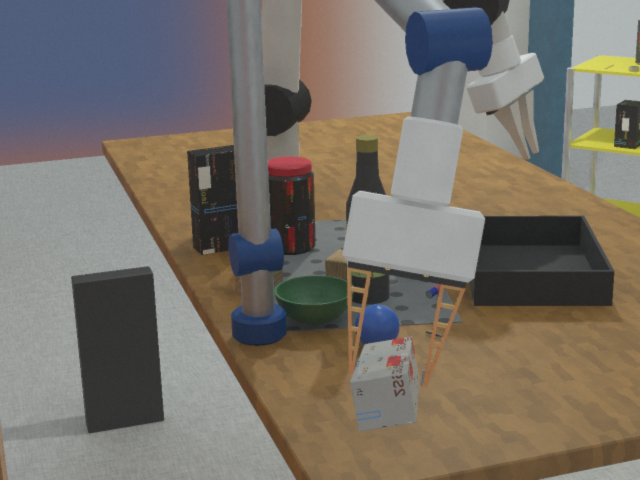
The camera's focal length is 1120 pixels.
the box at (386, 385) depth:
0.90 meters
the bin at (541, 253) camera depth:
1.74 meters
spatial distance the ball at (378, 324) to the bin at (541, 253):
0.45 meters
